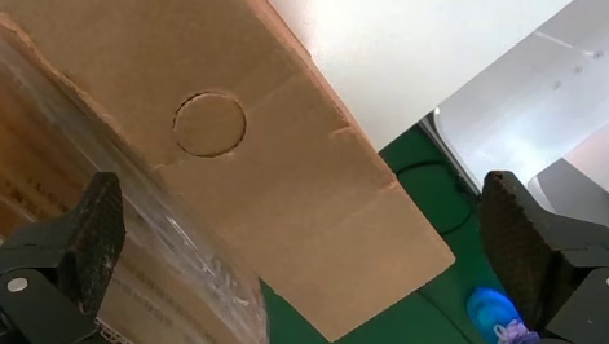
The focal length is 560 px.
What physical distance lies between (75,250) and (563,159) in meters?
0.889

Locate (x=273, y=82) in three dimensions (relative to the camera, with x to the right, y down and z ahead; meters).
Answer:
(-0.008, -0.024, 0.147)

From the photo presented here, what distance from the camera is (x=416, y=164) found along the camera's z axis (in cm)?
106.9

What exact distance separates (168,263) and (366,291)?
141 millimetres

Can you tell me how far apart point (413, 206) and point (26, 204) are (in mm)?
154

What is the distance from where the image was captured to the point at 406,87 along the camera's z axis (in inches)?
16.73

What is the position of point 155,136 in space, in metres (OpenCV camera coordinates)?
(-0.040, -0.010, 0.147)

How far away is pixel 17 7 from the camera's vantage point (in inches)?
4.90

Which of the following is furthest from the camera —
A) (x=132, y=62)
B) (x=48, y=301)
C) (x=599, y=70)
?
(x=599, y=70)

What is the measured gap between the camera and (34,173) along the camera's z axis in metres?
0.241

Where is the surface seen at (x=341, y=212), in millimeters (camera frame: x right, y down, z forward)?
(11, 12, 170)

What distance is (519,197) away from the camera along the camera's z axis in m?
0.147

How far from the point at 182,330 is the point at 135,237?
0.052 meters

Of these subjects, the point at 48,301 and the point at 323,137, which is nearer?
the point at 48,301

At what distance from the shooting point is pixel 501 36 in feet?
1.381

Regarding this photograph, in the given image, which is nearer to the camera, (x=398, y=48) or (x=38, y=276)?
(x=38, y=276)

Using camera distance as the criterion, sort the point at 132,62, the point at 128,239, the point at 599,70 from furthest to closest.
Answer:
the point at 599,70 > the point at 128,239 > the point at 132,62

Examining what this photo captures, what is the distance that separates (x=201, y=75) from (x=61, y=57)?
0.113 ft

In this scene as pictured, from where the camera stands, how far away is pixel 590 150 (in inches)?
34.15

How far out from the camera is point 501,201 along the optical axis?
0.502ft

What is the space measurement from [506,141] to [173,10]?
32.63 inches

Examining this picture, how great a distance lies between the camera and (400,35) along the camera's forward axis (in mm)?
404
